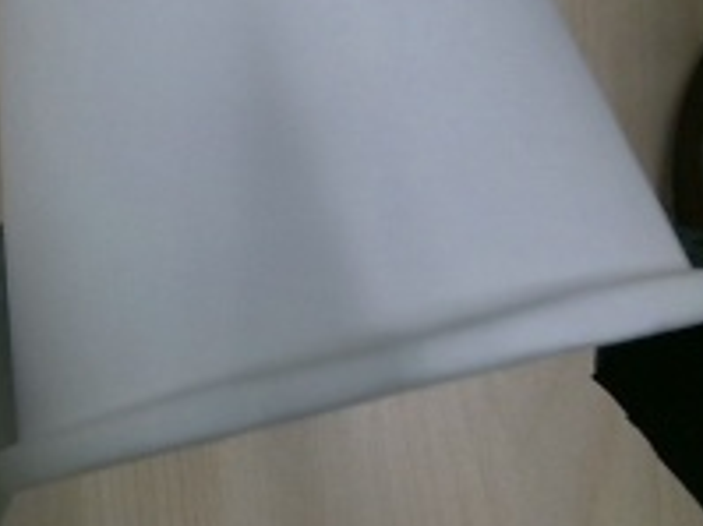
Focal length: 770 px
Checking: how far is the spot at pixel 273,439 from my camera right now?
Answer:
17.0 centimetres
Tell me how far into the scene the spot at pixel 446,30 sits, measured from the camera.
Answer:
6.4 centimetres
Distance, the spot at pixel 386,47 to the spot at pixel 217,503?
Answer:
13.0 centimetres
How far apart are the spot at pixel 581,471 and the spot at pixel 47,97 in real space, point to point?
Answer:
15.9 centimetres
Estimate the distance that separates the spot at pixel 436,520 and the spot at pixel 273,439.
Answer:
4.2 centimetres
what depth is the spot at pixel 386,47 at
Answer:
6.2 centimetres
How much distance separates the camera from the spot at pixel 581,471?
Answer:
18.8 centimetres
